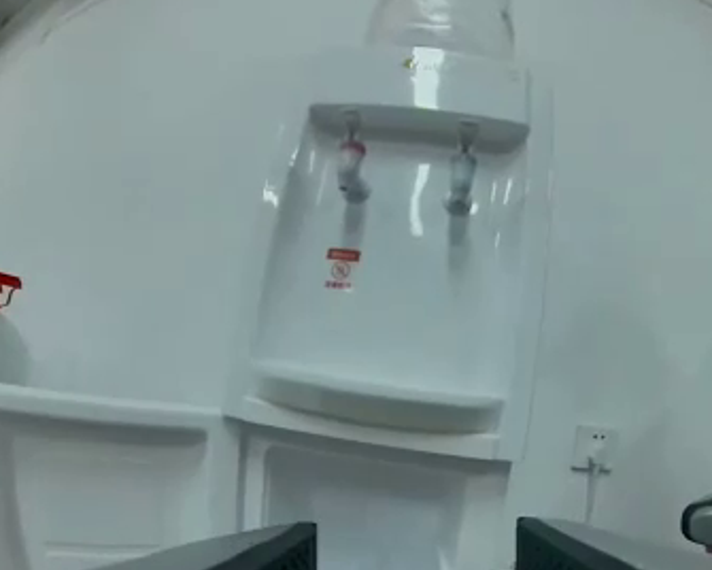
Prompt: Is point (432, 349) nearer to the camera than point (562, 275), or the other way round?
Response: point (432, 349)

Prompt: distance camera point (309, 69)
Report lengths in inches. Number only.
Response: 15.3

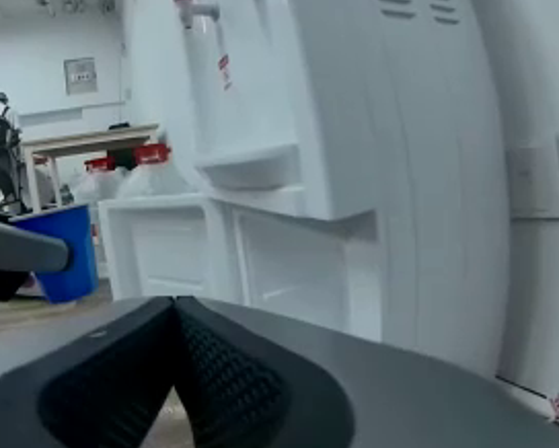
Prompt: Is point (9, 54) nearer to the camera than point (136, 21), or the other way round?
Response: point (136, 21)

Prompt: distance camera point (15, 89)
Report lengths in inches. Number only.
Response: 119.5

